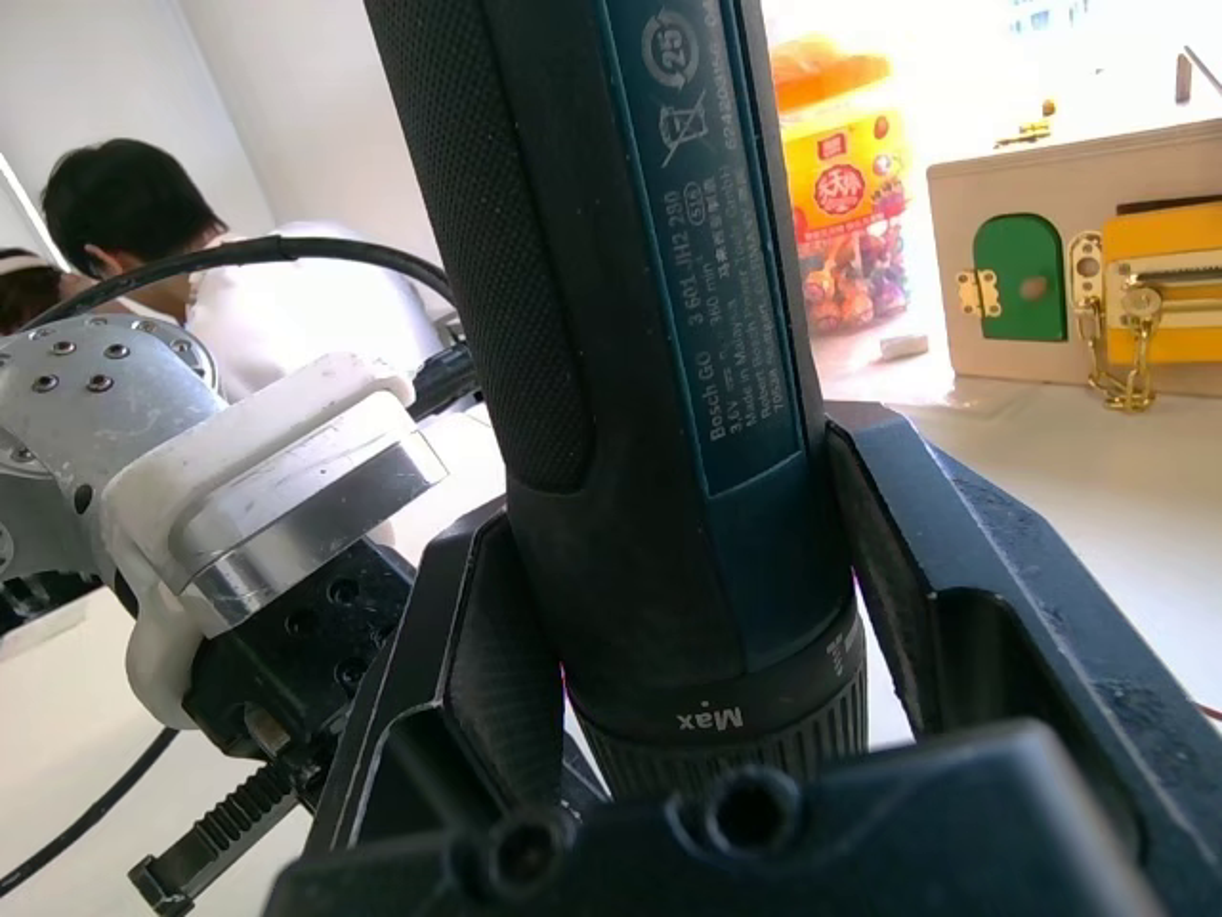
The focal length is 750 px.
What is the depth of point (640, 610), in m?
0.075
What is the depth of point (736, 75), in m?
0.062
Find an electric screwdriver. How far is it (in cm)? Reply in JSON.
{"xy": [596, 138], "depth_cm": 5.9}
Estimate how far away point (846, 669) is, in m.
0.084
